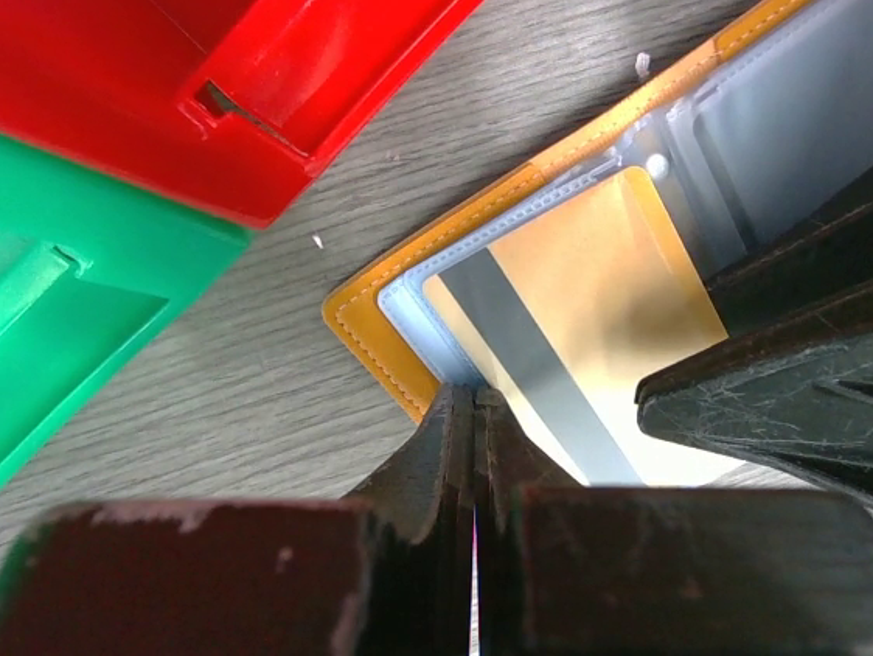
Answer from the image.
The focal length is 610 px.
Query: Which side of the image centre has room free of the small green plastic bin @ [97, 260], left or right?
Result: right
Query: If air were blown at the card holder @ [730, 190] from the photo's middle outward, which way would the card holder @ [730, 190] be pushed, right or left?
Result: right
